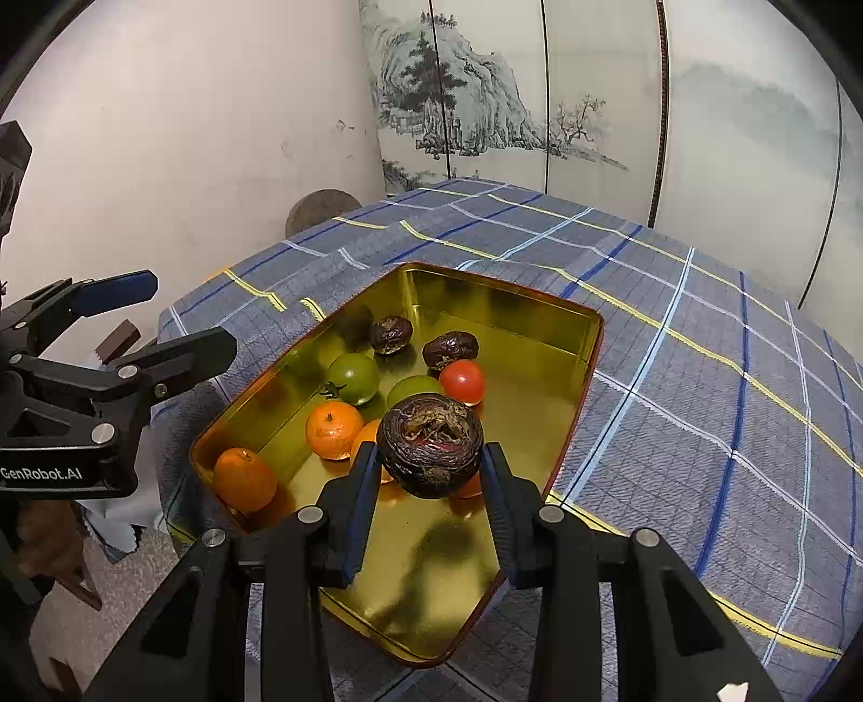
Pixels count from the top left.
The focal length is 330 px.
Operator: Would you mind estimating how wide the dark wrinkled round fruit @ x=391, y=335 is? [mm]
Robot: 35 mm wide.
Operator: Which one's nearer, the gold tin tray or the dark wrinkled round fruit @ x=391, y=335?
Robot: The gold tin tray is closer to the camera.
